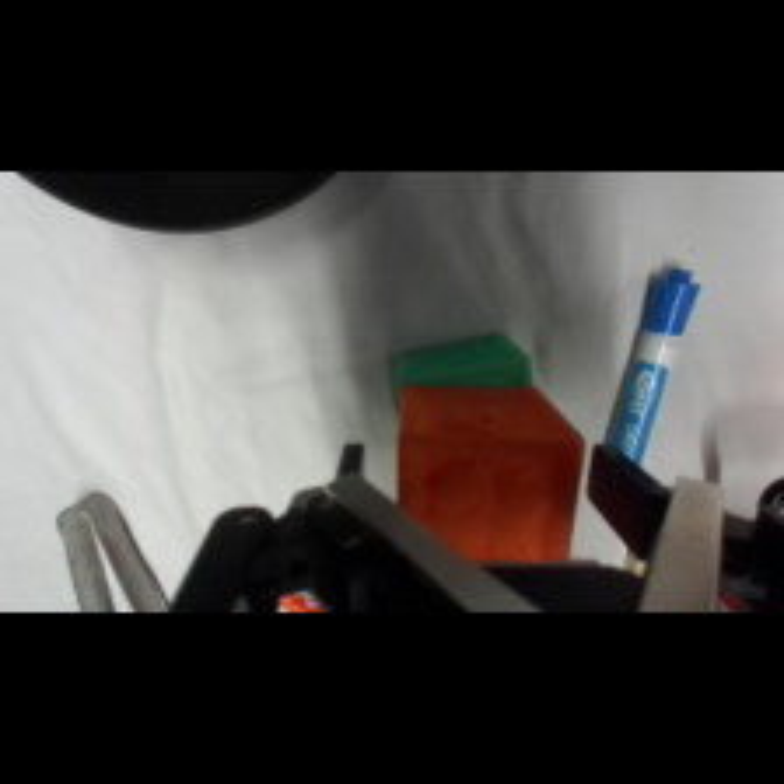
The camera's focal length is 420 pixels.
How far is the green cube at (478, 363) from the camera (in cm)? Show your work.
True size ≈ 5.8 cm
Edges: (395, 372), (527, 358)
Size in pixels = √((527 − 395)² + (372 − 358)²) = 133 px
Depth = focal length × true size ÷ size in pixels = 420 × 5.8 ÷ 133 = 18.3 cm
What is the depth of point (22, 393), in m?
0.234
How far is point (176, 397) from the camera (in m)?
0.232
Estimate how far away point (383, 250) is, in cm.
20.6
